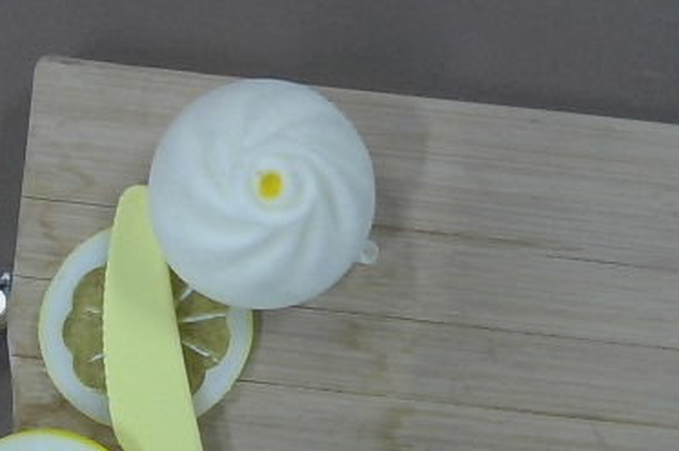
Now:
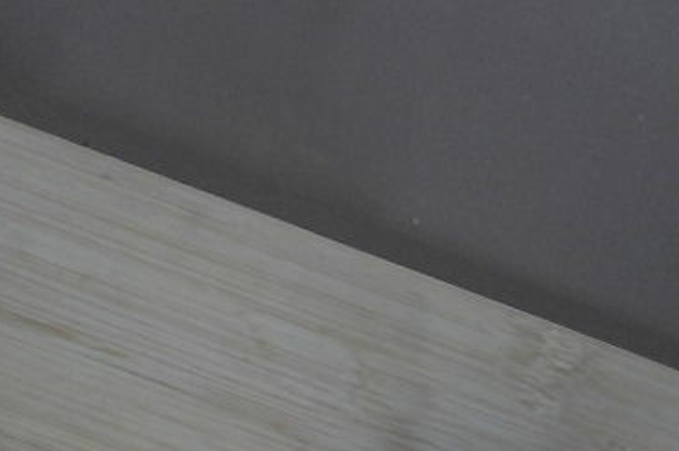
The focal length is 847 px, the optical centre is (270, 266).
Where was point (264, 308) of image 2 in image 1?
[671, 187]
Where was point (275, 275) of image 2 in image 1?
[673, 161]
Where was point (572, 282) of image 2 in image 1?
out of view
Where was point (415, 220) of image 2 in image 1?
out of view
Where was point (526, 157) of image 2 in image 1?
out of view
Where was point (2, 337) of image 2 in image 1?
[486, 257]
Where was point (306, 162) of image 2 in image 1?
[655, 80]
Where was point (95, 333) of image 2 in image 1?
[553, 237]
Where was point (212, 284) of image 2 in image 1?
[628, 179]
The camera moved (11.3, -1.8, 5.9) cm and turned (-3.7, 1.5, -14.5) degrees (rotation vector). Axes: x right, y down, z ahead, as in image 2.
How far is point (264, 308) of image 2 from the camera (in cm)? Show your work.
Same point in image 1: (671, 187)
Lens distortion: small
Corrected for the turn = (671, 187) rotated by (3.7, -1.5, 14.5) degrees = (660, 233)
Parallax in x = 660 - 264 = 396 px
Pixels from centre = 660 - 270 = 390 px
Depth = (focal length * move right - pixels from centre * move ahead) / parallax = (847 * 11.3 - 390 * 5.9) / 396 = (9571.1 - 2301) / 396 = 7270.1 / 396 = 18.4 cm
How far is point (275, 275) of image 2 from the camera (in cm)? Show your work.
Same point in image 1: (673, 161)
Lens distortion: small
Corrected for the turn = (673, 161) rotated by (3.7, -1.5, 14.5) degrees = (669, 209)
Parallax in x = 669 - 275 = 394 px
Pixels from centre = 669 - 270 = 399 px
Depth = (focal length * move right - pixels from centre * move ahead) / parallax = (847 * 11.3 - 399 * 5.9) / 394 = (9571.1 - 2354.1) / 394 = 7217 / 394 = 18.3 cm
